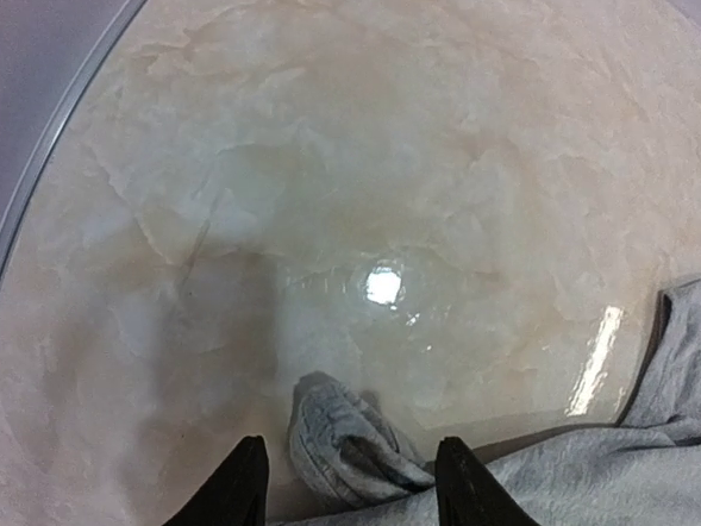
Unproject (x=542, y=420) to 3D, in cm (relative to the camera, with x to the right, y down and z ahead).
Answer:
(8.4, 7.0, 15.6)

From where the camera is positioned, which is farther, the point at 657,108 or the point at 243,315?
the point at 657,108

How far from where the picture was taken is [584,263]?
0.533 ft

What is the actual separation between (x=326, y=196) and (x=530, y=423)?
12.9 cm

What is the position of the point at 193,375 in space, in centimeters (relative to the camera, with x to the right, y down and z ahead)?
(-6.0, 4.4, 14.4)

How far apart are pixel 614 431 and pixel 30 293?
264 mm

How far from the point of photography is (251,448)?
0.085 metres

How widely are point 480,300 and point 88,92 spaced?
0.196 metres

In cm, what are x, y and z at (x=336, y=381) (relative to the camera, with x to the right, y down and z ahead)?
(-0.5, 4.5, 14.9)

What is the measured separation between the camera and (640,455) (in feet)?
0.434

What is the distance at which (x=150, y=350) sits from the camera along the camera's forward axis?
0.143 m

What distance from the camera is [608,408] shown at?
0.521ft

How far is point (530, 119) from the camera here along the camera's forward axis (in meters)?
0.165

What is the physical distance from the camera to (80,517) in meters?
0.133

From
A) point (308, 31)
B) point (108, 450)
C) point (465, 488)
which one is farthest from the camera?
point (308, 31)

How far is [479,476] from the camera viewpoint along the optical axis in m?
0.073

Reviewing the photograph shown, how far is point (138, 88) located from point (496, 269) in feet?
0.566

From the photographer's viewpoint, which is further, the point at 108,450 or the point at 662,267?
the point at 662,267

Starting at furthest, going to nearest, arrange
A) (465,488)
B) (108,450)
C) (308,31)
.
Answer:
(308,31) → (108,450) → (465,488)

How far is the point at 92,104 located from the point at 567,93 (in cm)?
22.6

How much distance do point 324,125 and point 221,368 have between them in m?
0.103

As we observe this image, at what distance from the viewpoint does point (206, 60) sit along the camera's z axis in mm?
154
